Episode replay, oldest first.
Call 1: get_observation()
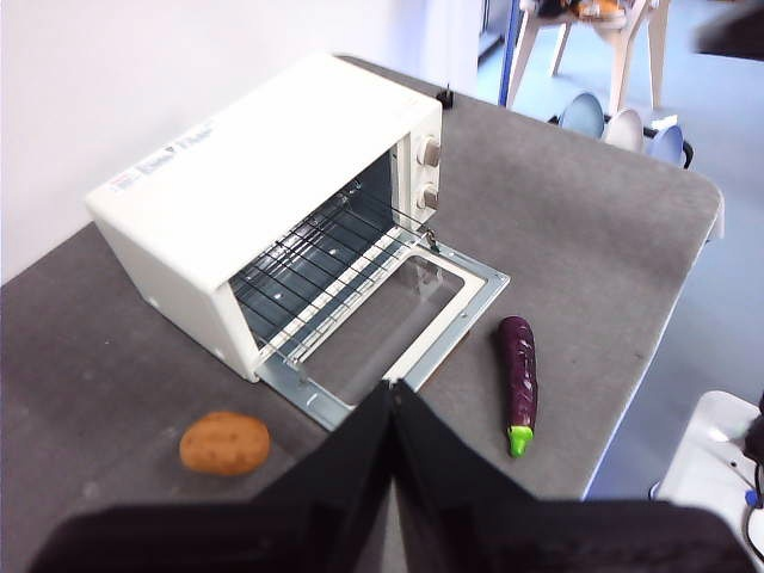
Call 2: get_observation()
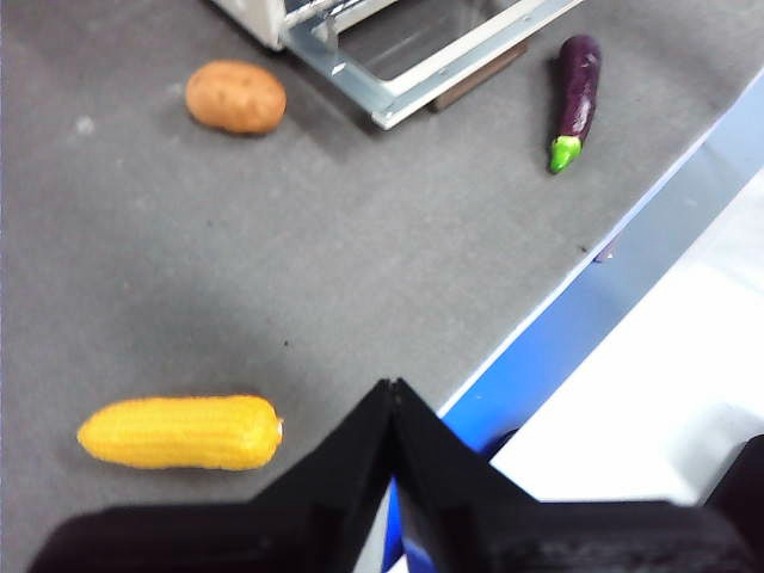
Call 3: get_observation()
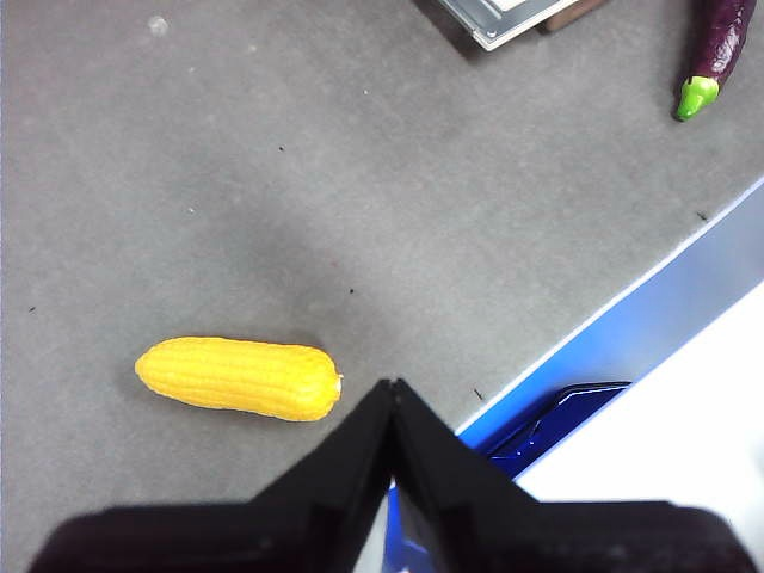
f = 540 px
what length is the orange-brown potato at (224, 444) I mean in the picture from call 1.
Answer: It's 0.094 meters long.
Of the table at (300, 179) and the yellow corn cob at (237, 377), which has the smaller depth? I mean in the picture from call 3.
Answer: Looks like the yellow corn cob.
